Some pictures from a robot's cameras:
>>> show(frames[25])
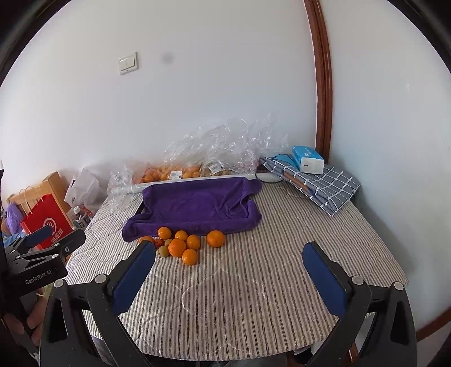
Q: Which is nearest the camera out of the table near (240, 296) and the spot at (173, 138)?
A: The table near (240, 296)
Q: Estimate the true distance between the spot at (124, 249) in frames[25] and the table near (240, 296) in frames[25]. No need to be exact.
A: 12 inches
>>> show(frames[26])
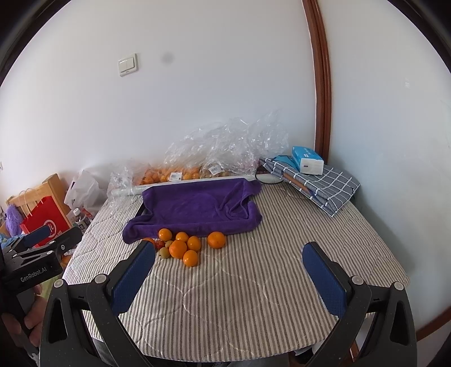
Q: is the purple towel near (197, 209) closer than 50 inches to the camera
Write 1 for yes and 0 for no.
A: 1
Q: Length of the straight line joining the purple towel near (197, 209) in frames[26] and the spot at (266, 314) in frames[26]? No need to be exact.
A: 13 inches
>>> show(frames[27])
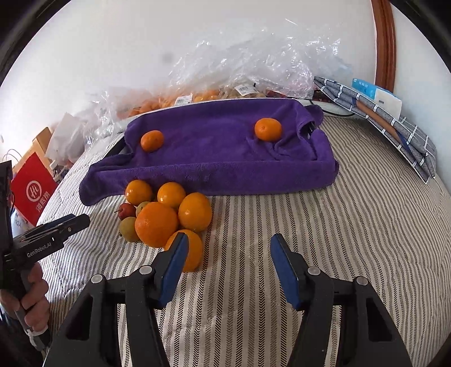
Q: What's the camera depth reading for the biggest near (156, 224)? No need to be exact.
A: 5 inches
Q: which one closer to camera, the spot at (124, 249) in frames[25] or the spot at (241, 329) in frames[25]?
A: The spot at (241, 329) in frames[25]
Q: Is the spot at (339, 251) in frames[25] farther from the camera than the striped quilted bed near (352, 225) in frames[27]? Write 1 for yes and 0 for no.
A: 1
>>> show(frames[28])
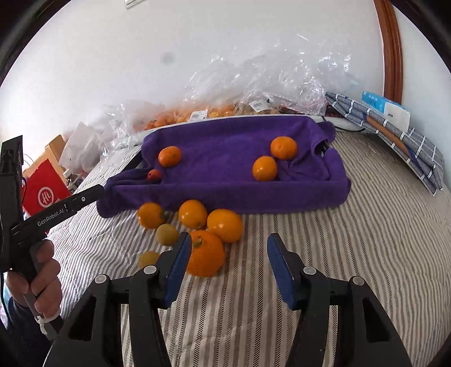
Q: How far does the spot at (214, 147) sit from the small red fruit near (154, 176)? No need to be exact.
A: 5 inches
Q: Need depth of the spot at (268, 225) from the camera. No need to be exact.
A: 7 inches
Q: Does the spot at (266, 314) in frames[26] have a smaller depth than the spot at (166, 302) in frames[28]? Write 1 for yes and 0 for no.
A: 0
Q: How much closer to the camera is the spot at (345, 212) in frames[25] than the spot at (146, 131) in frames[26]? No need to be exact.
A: 8 inches
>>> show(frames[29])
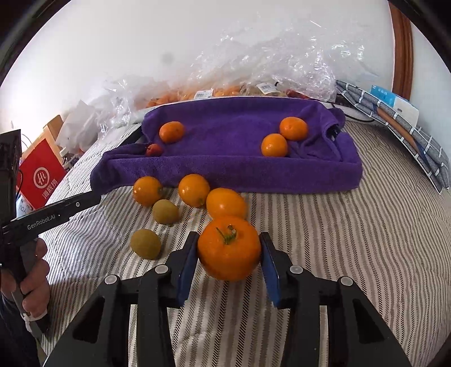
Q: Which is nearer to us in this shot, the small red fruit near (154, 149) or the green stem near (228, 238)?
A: The green stem
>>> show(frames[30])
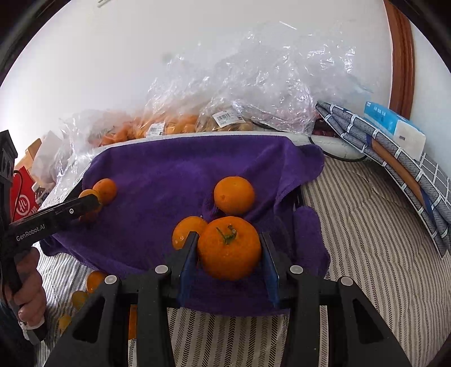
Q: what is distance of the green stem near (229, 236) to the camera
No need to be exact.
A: 4 inches
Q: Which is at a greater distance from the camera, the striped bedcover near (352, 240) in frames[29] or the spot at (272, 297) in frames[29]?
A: The striped bedcover near (352, 240) in frames[29]
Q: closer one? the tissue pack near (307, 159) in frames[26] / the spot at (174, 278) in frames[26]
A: The spot at (174, 278) in frames[26]
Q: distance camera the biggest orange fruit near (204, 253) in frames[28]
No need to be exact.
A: 5 inches
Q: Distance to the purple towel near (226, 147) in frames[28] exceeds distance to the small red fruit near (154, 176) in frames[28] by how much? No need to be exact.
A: 2 inches
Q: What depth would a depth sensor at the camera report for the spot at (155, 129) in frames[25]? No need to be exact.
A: 25 inches
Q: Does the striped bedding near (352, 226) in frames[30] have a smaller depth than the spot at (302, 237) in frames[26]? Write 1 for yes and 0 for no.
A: 1
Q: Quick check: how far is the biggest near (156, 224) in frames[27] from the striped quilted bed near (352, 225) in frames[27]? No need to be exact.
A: 7 inches
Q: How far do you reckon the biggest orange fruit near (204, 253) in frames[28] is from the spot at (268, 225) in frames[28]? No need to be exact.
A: 3 inches
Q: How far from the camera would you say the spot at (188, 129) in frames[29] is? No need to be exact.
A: 11 inches
